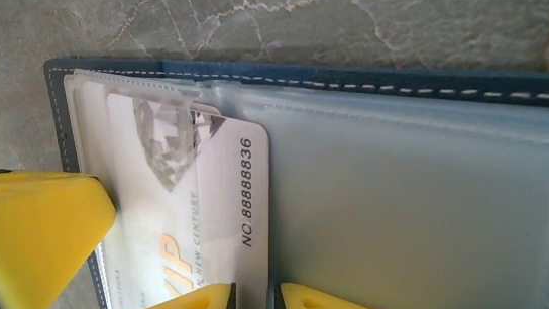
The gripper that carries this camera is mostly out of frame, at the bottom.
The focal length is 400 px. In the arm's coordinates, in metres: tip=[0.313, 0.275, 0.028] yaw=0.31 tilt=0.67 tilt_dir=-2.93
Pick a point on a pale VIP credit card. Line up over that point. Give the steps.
Pale VIP credit card: at (192, 168)
Going straight down, the gripper lands at: (256, 300)
Error right in the image ≈ -0.019 m
Error up in the image ≈ 0.028 m
Image right, in the arm's axes = (cos(yaw), sin(yaw)) = (cos(0.31), sin(0.31)) = (0.952, 0.305)
Image up, in the arm's axes = (-sin(yaw), cos(yaw)) = (-0.305, 0.952)
Move = error right · image right + error up · image up = -0.019 · (0.952, 0.305) + 0.028 · (-0.305, 0.952) = (-0.027, 0.021) m
New position = tip + move = (0.313, 0.275) + (-0.027, 0.021) = (0.286, 0.296) m
Distance to move = √((-0.027)² + 0.021²) = 0.034 m
Lined up to begin with (within 0.02 m)? 0.034 ≥ 0.02, so no
